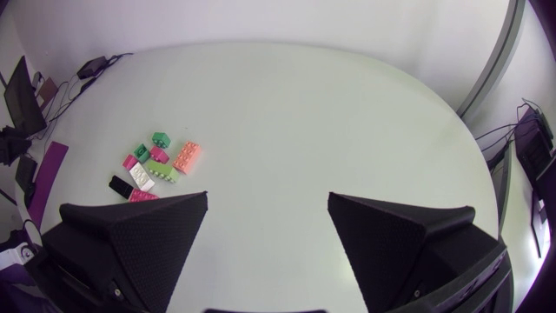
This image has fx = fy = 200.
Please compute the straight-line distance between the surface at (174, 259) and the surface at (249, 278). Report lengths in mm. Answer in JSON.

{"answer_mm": 241}

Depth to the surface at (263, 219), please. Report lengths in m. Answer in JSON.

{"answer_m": 0.312}

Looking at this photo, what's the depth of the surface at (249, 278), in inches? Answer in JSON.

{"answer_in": 10.1}

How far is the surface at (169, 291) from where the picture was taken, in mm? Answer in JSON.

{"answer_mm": 62}

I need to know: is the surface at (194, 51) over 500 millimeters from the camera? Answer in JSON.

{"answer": true}

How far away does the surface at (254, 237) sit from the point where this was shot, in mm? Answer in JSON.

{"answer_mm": 294}

